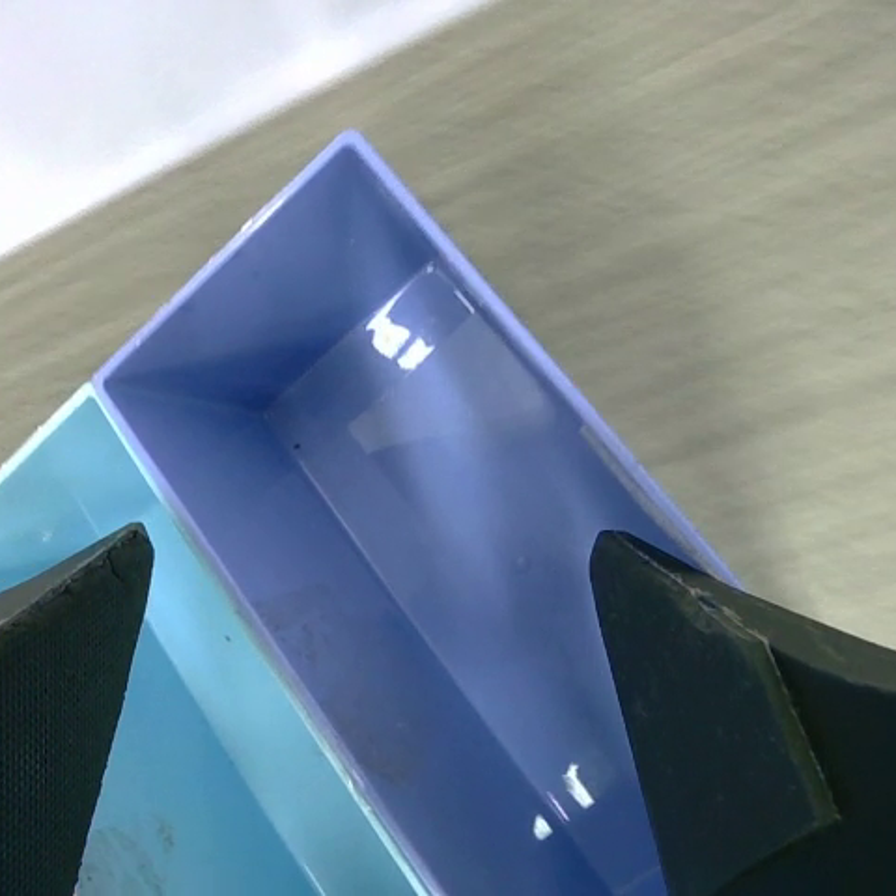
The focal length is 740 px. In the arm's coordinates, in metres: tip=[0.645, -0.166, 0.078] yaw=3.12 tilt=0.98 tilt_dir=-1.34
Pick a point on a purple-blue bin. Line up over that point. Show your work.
Purple-blue bin: pixel (391, 476)
Spot straight below the gripper: (447, 530)
Offset right in the picture ≈ -0.016 m
Offset up in the picture ≈ 0.015 m
Picture right, in the arm's axes = (cos(yaw), sin(yaw)) = (cos(3.12), sin(3.12)) = (-1.000, 0.022)
Picture up, in the arm's axes = (-sin(yaw), cos(yaw)) = (-0.022, -1.000)
Move = offset right × picture right + offset up × picture up = -0.016 × (-1.000, 0.022) + 0.015 × (-0.022, -1.000) = (0.016, -0.015) m
New position = tip + move = (0.645, -0.166) + (0.016, -0.015) = (0.661, -0.181) m
Distance to move = √(0.016² + (-0.015)²) = 0.022 m
Lined up before moving (within 0.02 m)? 0.022 ≥ 0.02, so no
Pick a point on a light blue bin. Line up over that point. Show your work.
Light blue bin: pixel (226, 801)
Spot straight below the gripper: (447, 530)
Offset right in the picture ≈ -0.063 m
Offset up in the picture ≈ -0.078 m
Picture right, in the arm's axes = (cos(yaw), sin(yaw)) = (cos(3.12), sin(3.12)) = (-1.000, 0.022)
Picture up, in the arm's axes = (-sin(yaw), cos(yaw)) = (-0.022, -1.000)
Move = offset right × picture right + offset up × picture up = -0.063 × (-1.000, 0.022) + (-0.078) × (-0.022, -1.000) = (0.065, 0.077) m
New position = tip + move = (0.645, -0.166) + (0.065, 0.077) = (0.710, -0.089) m
Distance to move = √(0.065² + 0.077²) = 0.101 m
Lined up before moving (within 0.02 m)? 0.101 ≥ 0.02, so no
